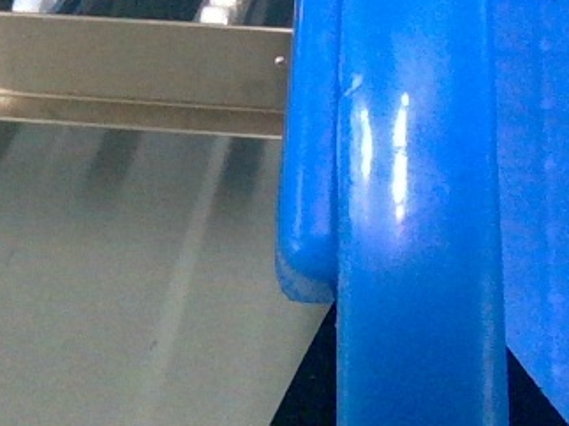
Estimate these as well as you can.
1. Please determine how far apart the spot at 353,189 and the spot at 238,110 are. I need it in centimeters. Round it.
46
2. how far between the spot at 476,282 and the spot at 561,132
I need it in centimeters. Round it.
19
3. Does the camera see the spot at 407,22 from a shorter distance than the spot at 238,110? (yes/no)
yes
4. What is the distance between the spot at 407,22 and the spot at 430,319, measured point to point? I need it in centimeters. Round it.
3
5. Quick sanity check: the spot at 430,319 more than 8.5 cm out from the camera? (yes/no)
no
